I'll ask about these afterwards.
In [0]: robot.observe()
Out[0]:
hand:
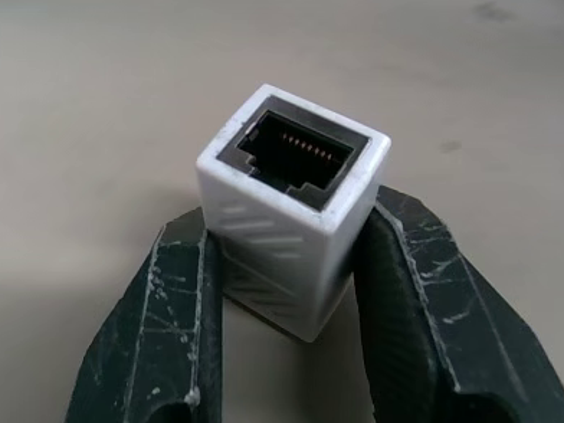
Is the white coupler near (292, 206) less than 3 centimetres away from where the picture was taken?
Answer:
no
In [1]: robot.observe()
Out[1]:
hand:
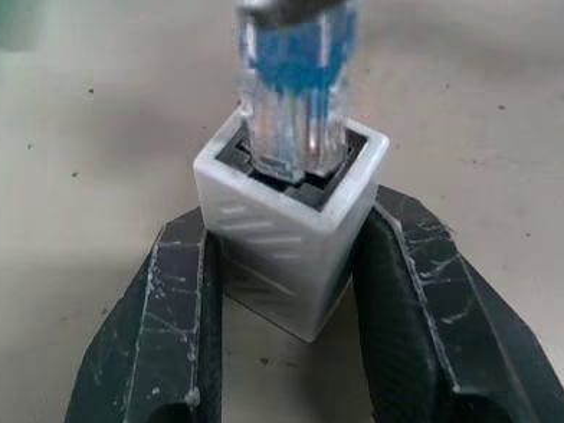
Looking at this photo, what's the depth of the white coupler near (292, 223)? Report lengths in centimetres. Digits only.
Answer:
7.0
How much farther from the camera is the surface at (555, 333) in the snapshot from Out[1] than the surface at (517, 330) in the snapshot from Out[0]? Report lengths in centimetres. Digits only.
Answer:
2.7
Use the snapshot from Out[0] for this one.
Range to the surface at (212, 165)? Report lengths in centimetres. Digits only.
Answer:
7.4
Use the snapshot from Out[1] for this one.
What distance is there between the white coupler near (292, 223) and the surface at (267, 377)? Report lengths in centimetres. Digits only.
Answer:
3.1
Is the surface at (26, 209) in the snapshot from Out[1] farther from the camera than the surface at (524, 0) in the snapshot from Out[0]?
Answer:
no
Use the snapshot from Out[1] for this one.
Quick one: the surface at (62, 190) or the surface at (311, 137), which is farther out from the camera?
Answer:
surface at (62, 190)
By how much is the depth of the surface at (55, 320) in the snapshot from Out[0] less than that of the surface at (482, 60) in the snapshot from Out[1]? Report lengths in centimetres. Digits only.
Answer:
3.4
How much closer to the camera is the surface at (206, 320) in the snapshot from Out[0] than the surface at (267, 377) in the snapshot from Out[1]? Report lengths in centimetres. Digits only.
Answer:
2.1
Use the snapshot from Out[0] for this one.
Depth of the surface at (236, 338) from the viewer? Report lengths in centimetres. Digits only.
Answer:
9.3
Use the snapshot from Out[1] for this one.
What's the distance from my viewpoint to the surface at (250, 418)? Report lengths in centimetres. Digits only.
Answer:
8.6
